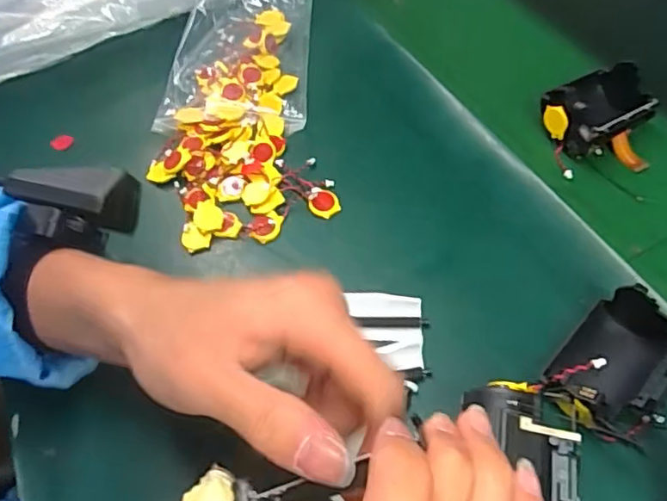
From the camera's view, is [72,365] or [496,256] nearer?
[72,365]

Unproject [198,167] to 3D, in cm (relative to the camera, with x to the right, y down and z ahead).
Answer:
(-9.8, -6.0, 42.4)

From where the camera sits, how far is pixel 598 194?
408mm

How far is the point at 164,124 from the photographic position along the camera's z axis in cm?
45.2

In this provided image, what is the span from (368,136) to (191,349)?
0.257 metres

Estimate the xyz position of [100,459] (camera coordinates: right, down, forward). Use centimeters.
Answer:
(-12.7, 11.3, 32.4)

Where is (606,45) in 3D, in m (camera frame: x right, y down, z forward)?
(0.249, -0.188, 0.535)

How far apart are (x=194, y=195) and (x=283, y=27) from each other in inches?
7.72

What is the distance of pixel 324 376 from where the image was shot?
23.2cm

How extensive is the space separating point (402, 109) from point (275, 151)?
0.099 metres

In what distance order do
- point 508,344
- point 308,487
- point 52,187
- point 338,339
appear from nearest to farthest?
point 308,487 < point 338,339 < point 52,187 < point 508,344

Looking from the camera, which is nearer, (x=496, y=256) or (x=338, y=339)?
(x=338, y=339)

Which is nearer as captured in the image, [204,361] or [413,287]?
[204,361]

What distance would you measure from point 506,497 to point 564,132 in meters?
0.305

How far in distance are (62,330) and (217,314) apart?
0.344 ft

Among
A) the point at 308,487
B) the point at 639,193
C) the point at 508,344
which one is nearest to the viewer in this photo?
the point at 308,487

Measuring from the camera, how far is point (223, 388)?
20.2 cm

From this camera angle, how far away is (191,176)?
1.391 ft

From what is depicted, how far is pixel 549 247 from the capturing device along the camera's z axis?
36.5 centimetres

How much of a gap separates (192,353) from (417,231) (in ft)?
0.701

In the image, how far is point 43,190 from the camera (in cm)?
31.2

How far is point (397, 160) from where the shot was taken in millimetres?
417

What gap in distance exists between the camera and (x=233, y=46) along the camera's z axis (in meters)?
0.503
